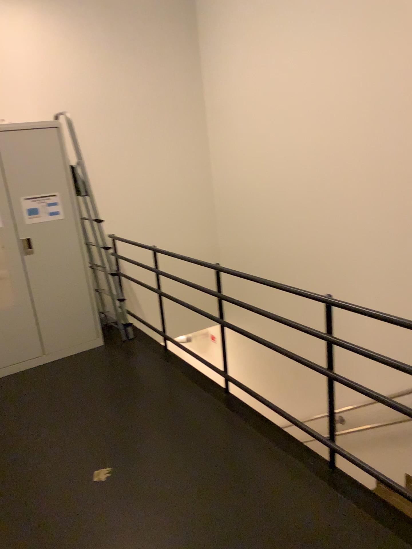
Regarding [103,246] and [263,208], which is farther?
[263,208]

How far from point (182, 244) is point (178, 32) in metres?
2.12

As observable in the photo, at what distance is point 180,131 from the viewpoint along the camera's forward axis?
15.4 feet

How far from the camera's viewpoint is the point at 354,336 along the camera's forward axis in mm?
3477

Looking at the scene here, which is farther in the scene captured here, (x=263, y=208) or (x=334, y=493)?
(x=263, y=208)

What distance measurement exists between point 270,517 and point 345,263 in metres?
2.07

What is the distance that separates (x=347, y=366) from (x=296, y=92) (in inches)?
86.8

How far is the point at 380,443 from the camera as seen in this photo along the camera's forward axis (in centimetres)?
363

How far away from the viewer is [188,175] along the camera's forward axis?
4836 millimetres

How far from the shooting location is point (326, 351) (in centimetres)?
205

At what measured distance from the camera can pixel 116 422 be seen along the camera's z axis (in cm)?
280

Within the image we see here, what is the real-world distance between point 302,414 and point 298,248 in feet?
4.82

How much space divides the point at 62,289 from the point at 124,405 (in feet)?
4.16

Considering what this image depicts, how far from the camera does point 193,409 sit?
113 inches

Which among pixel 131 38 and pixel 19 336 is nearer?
pixel 19 336

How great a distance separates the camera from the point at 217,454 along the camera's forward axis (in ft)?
7.95

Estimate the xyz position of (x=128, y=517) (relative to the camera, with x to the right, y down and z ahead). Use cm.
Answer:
(-34, 112, 205)

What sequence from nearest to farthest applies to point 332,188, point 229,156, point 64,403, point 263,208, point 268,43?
point 64,403, point 332,188, point 268,43, point 263,208, point 229,156

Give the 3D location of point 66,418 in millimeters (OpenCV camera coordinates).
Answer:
(-883, 955, 2898)

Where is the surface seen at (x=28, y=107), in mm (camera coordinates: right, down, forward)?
(-1523, -1387, 3910)

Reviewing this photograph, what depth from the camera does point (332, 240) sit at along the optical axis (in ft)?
11.7

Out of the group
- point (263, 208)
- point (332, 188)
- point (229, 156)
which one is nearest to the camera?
point (332, 188)

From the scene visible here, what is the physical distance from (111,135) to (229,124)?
3.75 ft
